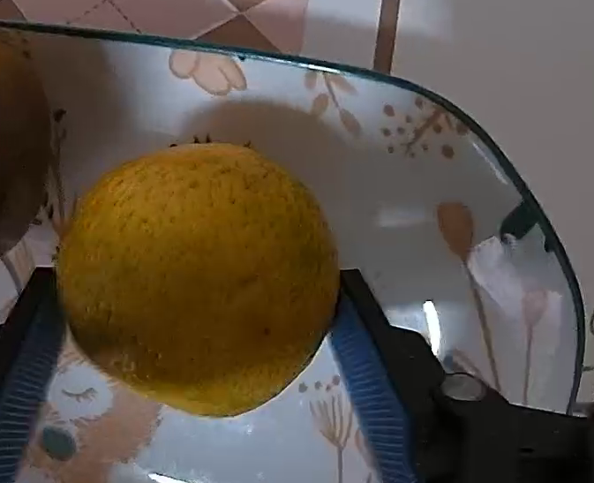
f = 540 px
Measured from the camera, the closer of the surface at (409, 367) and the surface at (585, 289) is the surface at (409, 367).
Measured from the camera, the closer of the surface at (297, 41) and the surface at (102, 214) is the surface at (102, 214).
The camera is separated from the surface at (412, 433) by 7.5 cm.
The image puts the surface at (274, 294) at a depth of 9.4 cm.
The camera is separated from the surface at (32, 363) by 8.6 cm.
